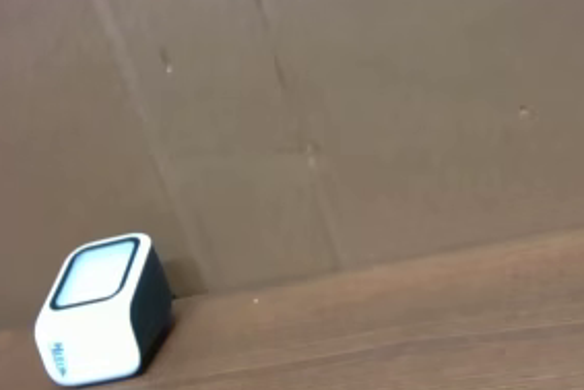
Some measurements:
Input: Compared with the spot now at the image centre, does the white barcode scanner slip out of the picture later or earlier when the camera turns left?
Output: later
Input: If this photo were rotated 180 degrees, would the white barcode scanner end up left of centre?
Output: no
